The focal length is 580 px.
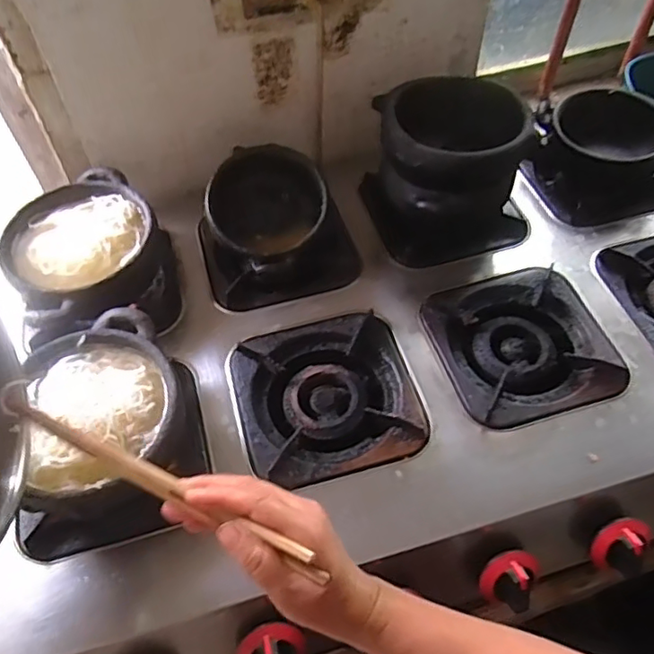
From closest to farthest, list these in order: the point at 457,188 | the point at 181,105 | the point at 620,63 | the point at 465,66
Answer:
the point at 457,188
the point at 181,105
the point at 465,66
the point at 620,63

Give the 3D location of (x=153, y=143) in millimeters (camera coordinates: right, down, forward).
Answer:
(-226, -240, 757)

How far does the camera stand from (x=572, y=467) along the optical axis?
1.846ft

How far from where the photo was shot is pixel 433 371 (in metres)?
0.619

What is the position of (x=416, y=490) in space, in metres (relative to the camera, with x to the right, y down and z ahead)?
(0.085, 0.154, 0.549)

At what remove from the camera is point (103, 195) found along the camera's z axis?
684mm

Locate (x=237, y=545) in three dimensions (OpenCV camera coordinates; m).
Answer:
(-0.056, 0.137, 0.364)

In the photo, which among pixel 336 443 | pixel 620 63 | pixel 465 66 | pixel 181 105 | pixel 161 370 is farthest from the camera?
pixel 620 63

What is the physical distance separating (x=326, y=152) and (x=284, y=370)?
39.1 centimetres

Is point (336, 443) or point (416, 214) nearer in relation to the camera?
point (336, 443)

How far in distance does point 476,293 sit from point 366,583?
407 millimetres

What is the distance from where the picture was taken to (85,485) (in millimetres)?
474

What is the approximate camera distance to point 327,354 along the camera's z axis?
0.644 m

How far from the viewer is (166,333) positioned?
67.9 centimetres

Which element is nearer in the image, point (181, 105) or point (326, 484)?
point (326, 484)

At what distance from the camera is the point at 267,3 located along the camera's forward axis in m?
0.660

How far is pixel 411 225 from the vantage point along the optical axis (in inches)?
27.33

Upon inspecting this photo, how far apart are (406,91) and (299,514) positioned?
52.1 centimetres

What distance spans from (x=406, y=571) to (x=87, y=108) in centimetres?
63.2

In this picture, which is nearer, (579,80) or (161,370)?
(161,370)

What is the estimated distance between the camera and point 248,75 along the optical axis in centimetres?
73.8

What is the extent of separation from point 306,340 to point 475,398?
0.195 m

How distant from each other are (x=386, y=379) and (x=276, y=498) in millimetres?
271
